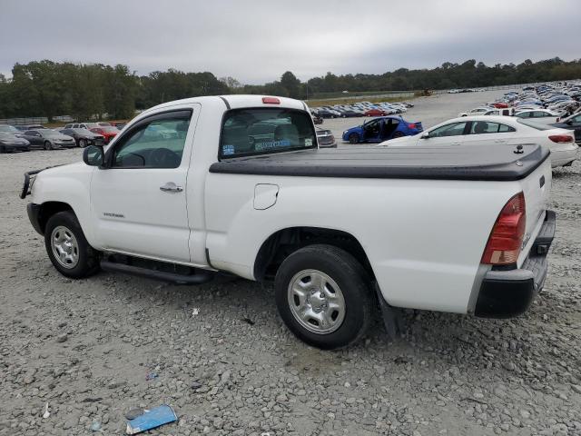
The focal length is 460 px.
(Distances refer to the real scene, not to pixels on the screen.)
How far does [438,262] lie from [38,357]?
10.2 ft

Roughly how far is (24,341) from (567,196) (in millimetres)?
9152

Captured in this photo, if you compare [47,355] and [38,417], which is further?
[47,355]

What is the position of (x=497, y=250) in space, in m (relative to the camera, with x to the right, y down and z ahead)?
(1.20, 0.19, 2.66)

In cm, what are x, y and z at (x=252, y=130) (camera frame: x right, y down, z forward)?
(-35, -82, 429)

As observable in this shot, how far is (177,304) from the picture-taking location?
177 inches

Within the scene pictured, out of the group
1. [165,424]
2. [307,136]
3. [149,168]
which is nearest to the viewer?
[165,424]

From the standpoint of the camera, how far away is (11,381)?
3297 mm

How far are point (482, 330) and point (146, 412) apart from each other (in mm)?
2611

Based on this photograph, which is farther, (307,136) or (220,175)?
(307,136)

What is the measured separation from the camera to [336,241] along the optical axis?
11.4 feet

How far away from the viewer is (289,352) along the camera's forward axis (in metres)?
3.54

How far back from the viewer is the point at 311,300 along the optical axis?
3398mm

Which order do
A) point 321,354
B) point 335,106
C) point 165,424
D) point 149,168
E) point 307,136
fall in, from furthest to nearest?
point 335,106
point 307,136
point 149,168
point 321,354
point 165,424

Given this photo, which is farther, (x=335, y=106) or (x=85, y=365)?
(x=335, y=106)

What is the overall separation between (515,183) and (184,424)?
2410 mm

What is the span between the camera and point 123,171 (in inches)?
171

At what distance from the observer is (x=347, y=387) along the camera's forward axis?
3.09m

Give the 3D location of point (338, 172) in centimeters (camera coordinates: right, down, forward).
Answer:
(32, -31, 310)

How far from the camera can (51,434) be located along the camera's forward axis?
274 cm

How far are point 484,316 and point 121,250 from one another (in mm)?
3383

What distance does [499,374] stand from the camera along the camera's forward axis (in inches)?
123

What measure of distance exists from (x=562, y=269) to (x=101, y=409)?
4.66 m
